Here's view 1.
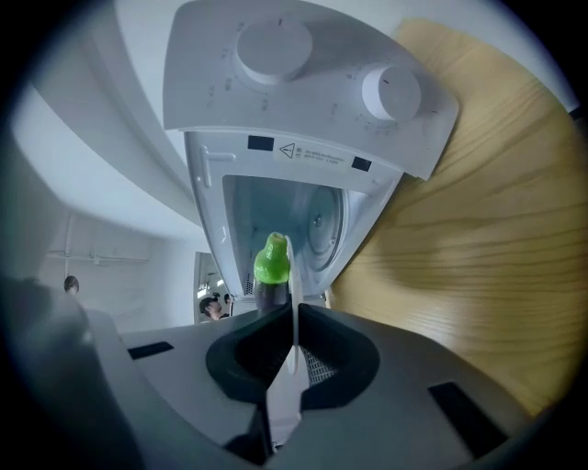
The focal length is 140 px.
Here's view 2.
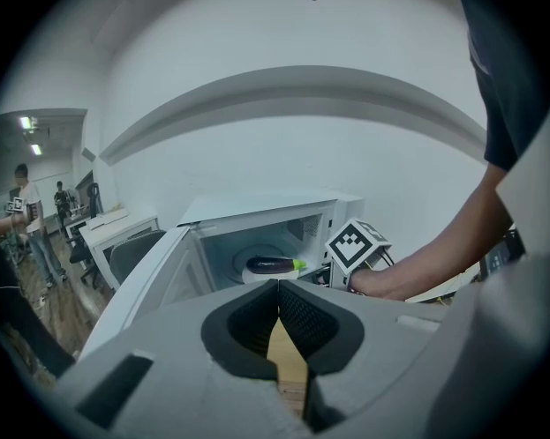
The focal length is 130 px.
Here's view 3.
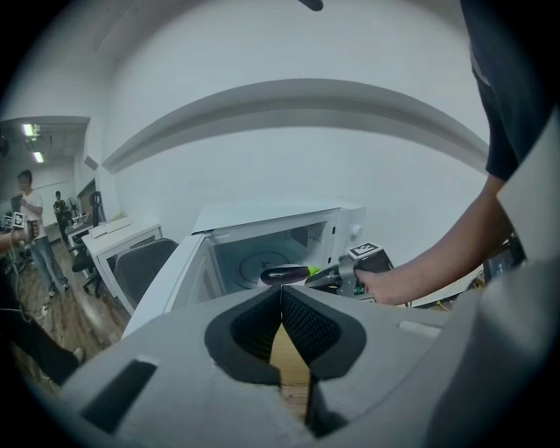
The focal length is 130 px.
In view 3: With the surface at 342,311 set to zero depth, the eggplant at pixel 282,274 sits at 272 millimetres.
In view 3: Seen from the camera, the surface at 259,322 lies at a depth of 76 millimetres.
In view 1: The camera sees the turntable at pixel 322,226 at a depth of 333 millimetres.
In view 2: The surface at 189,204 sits 828 millimetres from the camera.
